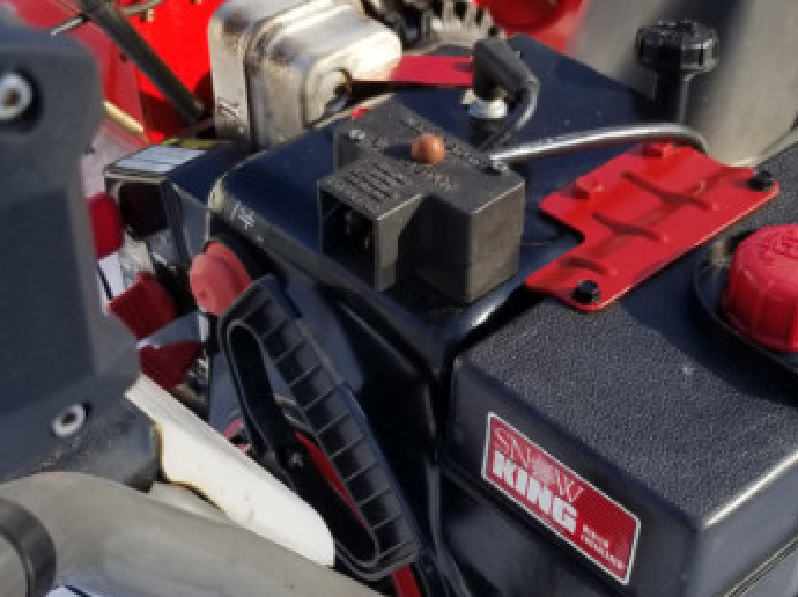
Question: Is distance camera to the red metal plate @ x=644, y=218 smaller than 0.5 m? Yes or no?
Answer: no

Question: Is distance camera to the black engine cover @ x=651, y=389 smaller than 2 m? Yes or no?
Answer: yes

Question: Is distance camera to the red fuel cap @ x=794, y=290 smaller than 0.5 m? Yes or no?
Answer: no

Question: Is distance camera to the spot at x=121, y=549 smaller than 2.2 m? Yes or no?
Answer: yes

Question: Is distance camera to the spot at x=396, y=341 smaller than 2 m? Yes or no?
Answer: yes

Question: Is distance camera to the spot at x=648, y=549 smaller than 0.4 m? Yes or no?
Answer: no

